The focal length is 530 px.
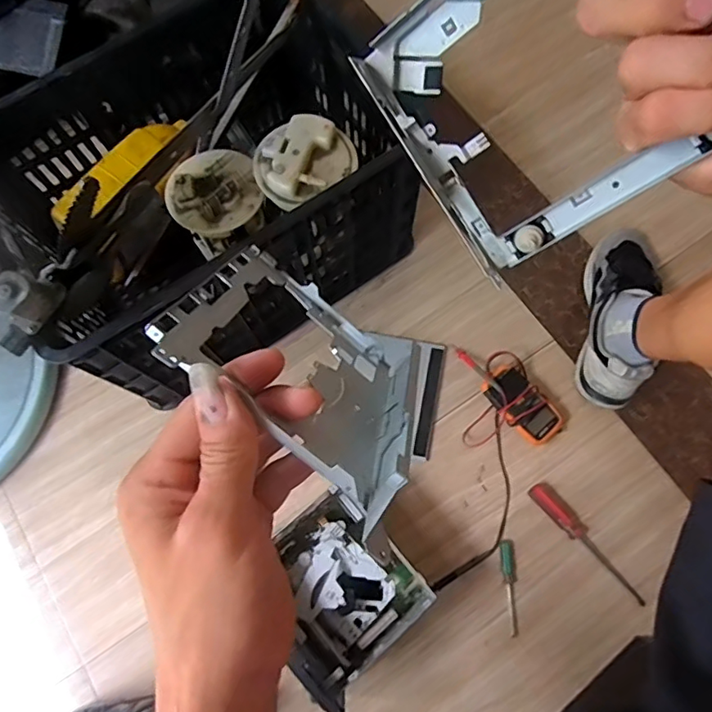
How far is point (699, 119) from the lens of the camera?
0.684ft

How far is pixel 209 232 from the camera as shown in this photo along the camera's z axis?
626 mm

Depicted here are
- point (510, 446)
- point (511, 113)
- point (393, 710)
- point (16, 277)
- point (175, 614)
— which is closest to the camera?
point (175, 614)

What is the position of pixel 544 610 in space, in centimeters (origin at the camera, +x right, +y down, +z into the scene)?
(24.5, 33.0, 68.8)

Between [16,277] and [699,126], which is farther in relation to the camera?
[16,277]

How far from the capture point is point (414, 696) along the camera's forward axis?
2.178 ft

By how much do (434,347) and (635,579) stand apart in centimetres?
40.9

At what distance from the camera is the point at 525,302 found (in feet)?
2.652

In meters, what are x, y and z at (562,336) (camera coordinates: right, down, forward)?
(0.311, -0.029, 0.796)

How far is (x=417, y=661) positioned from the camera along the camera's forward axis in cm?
67.5

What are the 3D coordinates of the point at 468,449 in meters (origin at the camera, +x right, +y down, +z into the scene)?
(0.161, 0.134, 0.756)

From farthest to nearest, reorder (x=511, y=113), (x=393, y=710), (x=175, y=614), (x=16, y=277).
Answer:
(x=511, y=113) → (x=393, y=710) → (x=16, y=277) → (x=175, y=614)

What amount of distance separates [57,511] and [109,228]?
47.4 cm

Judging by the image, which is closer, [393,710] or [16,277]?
[16,277]

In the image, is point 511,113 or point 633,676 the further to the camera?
point 511,113

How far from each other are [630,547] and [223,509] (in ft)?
2.268

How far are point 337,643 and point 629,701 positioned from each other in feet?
1.084

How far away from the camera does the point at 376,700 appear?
66.0cm

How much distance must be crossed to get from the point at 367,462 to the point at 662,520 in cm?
62.9

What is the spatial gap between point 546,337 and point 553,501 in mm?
239

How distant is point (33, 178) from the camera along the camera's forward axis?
698 millimetres

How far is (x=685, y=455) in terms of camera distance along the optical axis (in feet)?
2.411

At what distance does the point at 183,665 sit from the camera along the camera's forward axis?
0.201 m
